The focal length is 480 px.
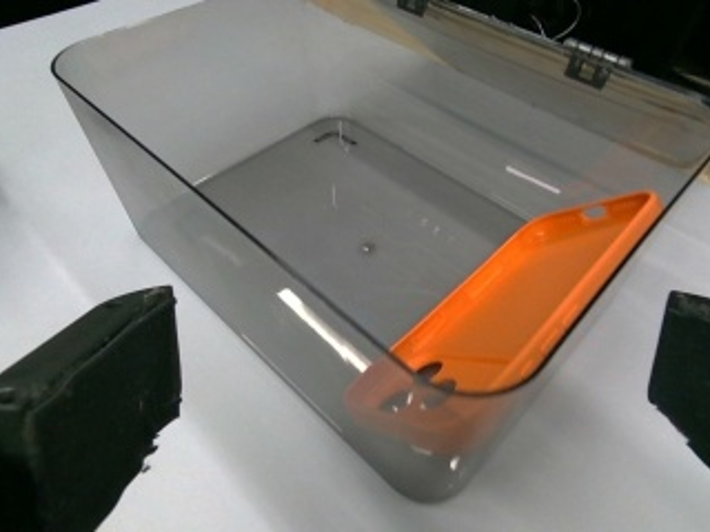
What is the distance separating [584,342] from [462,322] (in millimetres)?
60

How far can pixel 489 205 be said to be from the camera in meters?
0.290

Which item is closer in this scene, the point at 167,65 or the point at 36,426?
the point at 36,426

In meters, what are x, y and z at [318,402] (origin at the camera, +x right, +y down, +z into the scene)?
(-0.015, 0.056, 0.197)

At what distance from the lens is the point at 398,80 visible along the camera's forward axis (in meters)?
0.305

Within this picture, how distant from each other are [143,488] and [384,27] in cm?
26.7

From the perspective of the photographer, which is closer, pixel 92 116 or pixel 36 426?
pixel 36 426

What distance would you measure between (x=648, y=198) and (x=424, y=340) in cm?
11.6

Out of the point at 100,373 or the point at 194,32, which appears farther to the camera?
the point at 194,32

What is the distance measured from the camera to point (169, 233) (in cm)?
21.5

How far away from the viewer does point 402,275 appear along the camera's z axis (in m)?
0.255

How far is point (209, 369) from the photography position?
22.1cm

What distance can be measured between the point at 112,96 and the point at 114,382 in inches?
8.27

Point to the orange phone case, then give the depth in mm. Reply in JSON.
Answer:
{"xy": [518, 298], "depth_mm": 217}

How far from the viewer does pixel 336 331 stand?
141 mm

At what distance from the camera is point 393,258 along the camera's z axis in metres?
0.263

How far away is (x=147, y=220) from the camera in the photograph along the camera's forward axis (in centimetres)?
23.3

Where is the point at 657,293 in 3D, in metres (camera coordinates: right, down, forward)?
(0.158, 0.015, 0.247)
